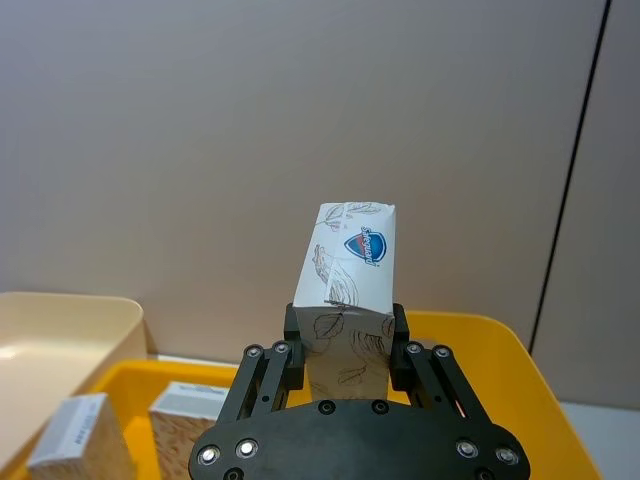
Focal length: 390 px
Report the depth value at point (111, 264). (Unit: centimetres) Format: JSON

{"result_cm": 48.8}

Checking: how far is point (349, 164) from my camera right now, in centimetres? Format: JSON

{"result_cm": 38.4}

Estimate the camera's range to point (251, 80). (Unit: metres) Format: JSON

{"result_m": 0.370}

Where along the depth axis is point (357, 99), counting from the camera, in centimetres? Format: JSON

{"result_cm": 35.9}

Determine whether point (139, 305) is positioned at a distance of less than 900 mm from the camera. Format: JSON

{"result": true}

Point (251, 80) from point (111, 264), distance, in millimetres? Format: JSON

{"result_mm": 292}

